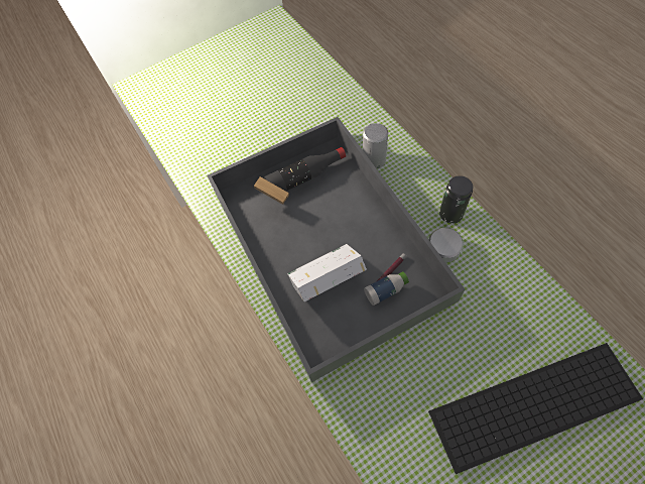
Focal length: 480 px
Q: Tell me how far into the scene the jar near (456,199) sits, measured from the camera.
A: Roughly 1.16 metres.
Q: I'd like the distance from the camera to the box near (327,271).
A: It's about 1.12 metres away.
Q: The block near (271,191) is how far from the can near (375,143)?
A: Best guess: 0.30 metres.
